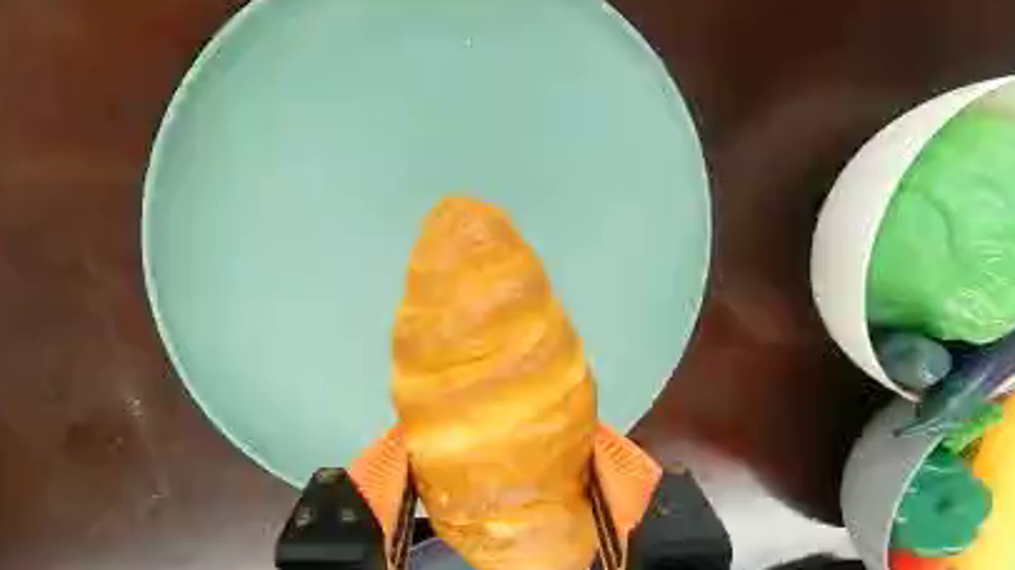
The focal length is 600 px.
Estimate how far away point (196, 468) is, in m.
0.282
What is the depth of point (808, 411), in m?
0.376
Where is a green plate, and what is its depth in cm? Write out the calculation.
Location: (401, 76)
Edge pixels: (143, 247), (698, 153)
Span in pixels = sqrt((698 - 143)^2 + (247 - 153)^2) = 563 px
True span ≈ 24.2 cm
Depth = focal length * true span / span in pixels = 600 * 24.2 / 563 = 25.8 cm
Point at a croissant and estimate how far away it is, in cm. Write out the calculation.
Location: (491, 368)
Edge pixels: (393, 400), (593, 397)
Span in pixels = sqrt((593 - 393)^2 + (400 - 397)^2) = 200 px
True span ≈ 5.8 cm
Depth = focal length * true span / span in pixels = 600 * 5.8 / 200 = 17.4 cm
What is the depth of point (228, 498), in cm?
29.2
